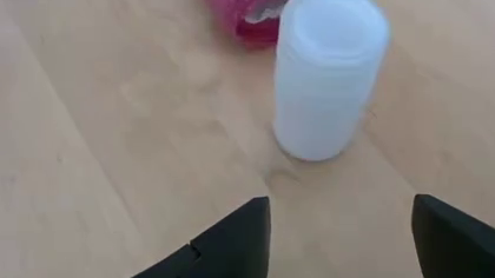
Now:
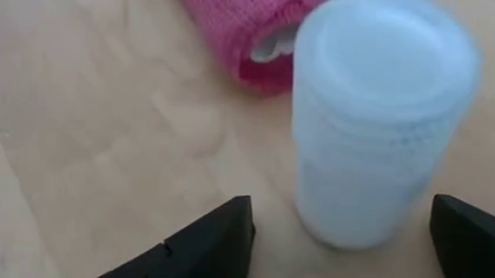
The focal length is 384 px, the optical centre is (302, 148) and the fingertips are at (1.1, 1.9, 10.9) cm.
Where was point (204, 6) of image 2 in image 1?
out of view
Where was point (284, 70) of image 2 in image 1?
[270, 31]
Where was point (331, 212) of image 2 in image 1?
[299, 134]
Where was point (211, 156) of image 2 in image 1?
[212, 93]
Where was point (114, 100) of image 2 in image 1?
[135, 47]
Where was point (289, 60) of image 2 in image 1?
[275, 25]
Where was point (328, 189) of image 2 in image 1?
[298, 117]
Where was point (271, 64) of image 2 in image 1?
[259, 25]
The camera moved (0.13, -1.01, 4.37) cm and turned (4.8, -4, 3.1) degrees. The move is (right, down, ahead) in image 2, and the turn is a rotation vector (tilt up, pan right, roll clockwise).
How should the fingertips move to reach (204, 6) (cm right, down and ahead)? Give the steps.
Same point in image 1: out of view, so can't triangulate
Depth ≈ 12.2 cm
Right of the camera = (x − centre x) × depth / focal length = (204 − 302) × 12.2 / 384 = -3.1 cm
Down from the camera = (y − centre y) × depth / focal length = (6 − 148) × 12.2 / 384 = -4.5 cm
Offset = (right, down, depth) − fingertips = (-3.1, -4.5, 12.2) − (1.1, 1.9, 10.9) = (-4.2, -6.4, 1.3) cm
Between the fingers? no
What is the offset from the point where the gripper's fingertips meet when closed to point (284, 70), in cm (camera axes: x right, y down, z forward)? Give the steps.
Same point in image 1: (270, 31)
Lens distortion: small
With the camera's turn undone = (270, 31) rotated by (-4.8, 4, -3.1) degrees = (292, 67)
Parallax in x = 292 − 284 = 8 px, too small to triangulate
Depth ≈ 12.9 cm
Right of the camera = (x − centre x) × depth / focal length = (284 − 302) × 12.9 / 384 = -0.6 cm
Down from the camera = (y − centre y) × depth / focal length = (70 − 148) × 12.9 / 384 = -2.6 cm
Offset = (right, down, depth) − fingertips = (-0.6, -2.6, 12.9) − (1.1, 1.9, 10.9) = (-1.7, -4.5, 2.0) cm
Between the fingers? no
